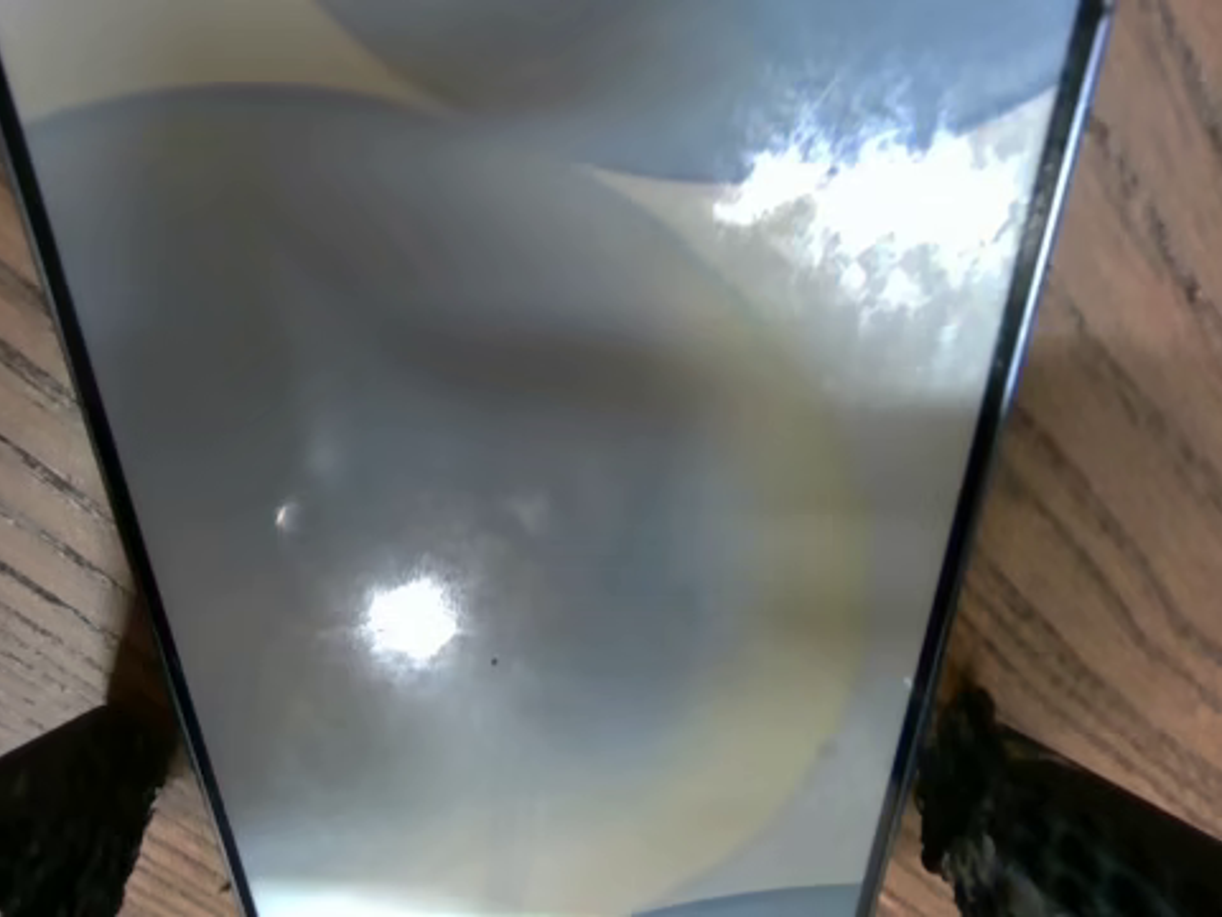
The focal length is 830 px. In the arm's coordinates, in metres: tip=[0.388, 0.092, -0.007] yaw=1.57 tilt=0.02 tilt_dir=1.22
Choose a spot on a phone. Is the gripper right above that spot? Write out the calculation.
Phone: at (551, 436)
Where the gripper would land: (544, 752)
Offset right in the image ≈ 0.001 m
Offset up in the image ≈ 0.041 m
Image right, in the arm's axes = (cos(yaw), sin(yaw)) = (cos(1.57), sin(1.57)) = (0.001, 1.000)
Image up, in the arm's axes = (-sin(yaw), cos(yaw)) = (-1.000, 0.001)
Move = offset right · image right + offset up · image up = 0.001 · (0.001, 1.000) + 0.041 · (-1.000, 0.001) = (-0.041, 0.001) m
Target = tip + move = (0.388, 0.092) + (-0.041, 0.001) = (0.347, 0.093) m
Length of the move = √((-0.041)² + 0.001²) = 0.041 m
Lined up (within 0.02 m)? 0.041 ≥ 0.02, so no
